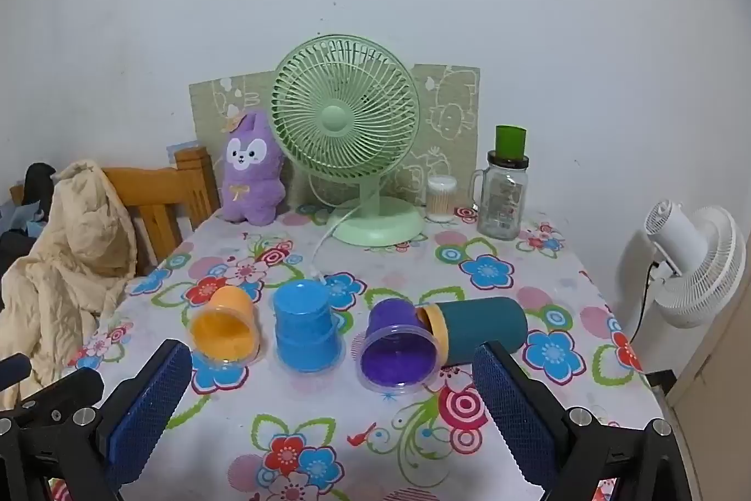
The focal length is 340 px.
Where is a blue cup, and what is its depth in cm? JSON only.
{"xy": [305, 328], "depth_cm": 30.1}
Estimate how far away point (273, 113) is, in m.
0.461
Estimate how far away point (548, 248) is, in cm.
49.1
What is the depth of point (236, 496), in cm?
21.1
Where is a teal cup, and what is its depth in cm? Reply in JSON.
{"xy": [480, 327], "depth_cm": 29.7}
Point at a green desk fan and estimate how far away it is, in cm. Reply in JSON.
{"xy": [348, 145], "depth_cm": 43.8}
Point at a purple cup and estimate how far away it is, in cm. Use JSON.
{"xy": [398, 346], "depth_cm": 33.6}
